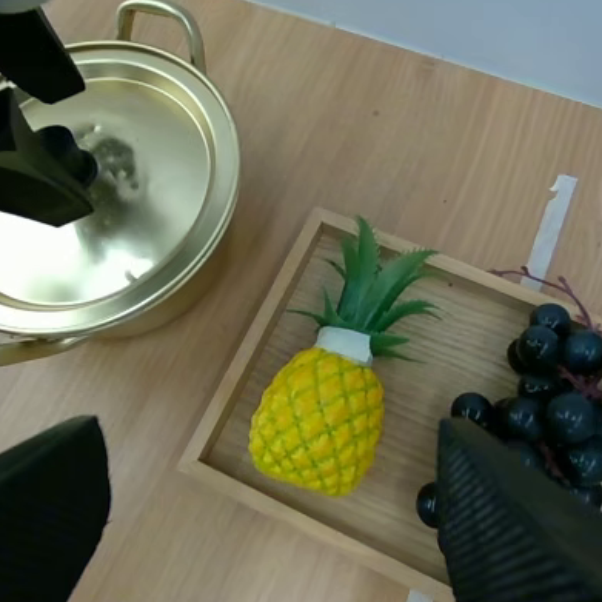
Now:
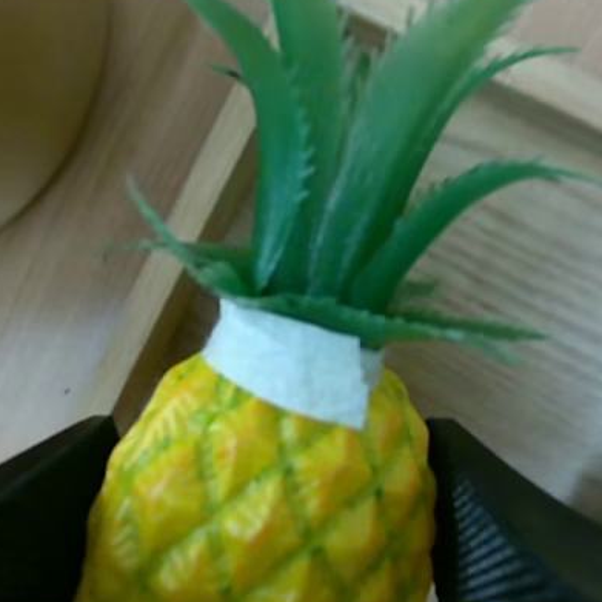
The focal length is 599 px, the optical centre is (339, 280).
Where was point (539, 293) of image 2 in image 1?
[410, 325]
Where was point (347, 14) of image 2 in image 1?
[331, 227]
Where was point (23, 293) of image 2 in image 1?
[185, 345]
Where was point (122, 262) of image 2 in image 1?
[233, 329]
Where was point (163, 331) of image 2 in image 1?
[260, 345]
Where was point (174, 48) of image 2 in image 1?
[257, 242]
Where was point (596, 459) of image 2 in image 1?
[439, 388]
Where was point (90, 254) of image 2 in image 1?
[218, 326]
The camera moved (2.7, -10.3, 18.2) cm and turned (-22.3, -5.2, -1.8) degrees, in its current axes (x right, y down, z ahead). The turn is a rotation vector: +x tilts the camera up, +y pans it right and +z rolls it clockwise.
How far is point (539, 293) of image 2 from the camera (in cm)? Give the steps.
Same point in image 1: (410, 325)
Lens distortion: small
With the camera's turn undone = (410, 325) rotated by (22.3, 5.2, 1.8) degrees = (474, 87)
Shift in y = 87 - 293 = -206 px
Pixels from centre = 87 - 280 = -193 px
Depth = (focal length · move down - pixels from centre · move ahead) / shift = (599 · (-10.3) - (-193) · 18.2) / (-206) = (-6169.7 - (-3512.6)) / (-206) = -2657.1 / (-206) = 12.9 cm
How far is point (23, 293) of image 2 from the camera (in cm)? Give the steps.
Same point in image 1: (185, 345)
Lens distortion: small
With the camera's turn undone = (185, 345) rotated by (22.3, 5.2, 1.8) degrees = (240, 104)
Shift in x = 240 - 23 = 217 px
Pixels from centre = 240 - 339 = -99 px
Depth = (focal length · move right - pixels from centre · move ahead) / shift = (599 · 2.7 - (-99) · 18.2) / 217 = (1617.3 - (-1801.8)) / 217 = 3419.1 / 217 = 15.8 cm
